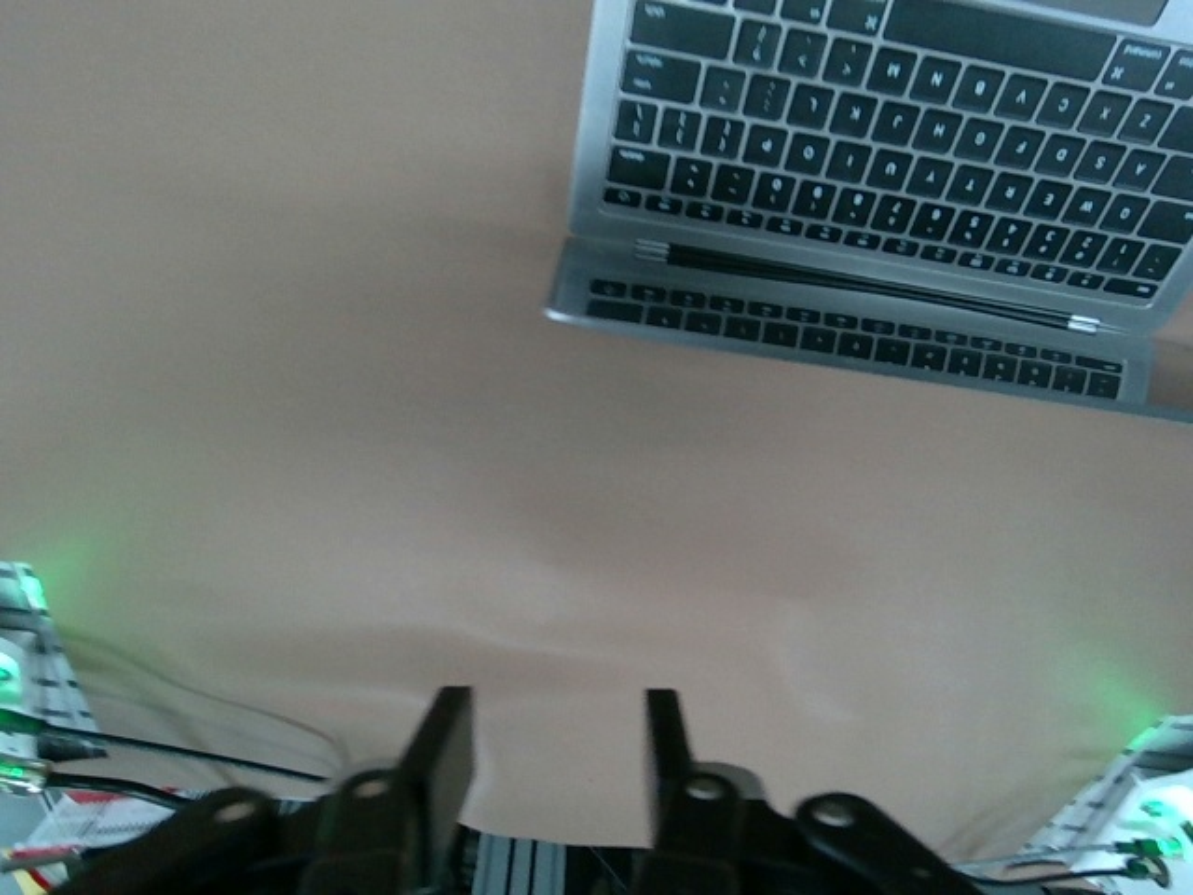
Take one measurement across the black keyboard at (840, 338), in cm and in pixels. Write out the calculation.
Real size ≈ 25.7 cm
Edges: (589, 302), (1120, 378)
Size in the image = √((1120 - 589)² + (378 - 302)²) = 536 px
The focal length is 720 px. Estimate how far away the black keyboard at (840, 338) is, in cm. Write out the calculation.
Depth = focal length × real size / size in the image = 720 × 25.7 / 536 = 34.5 cm
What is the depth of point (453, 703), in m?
0.152
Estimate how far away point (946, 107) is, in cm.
30.2
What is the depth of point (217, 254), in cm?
34.6
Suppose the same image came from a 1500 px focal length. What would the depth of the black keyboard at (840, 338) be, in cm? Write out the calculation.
Depth = focal length × real size / size in the image = 1500 × 25.7 / 536 = 71.9 cm
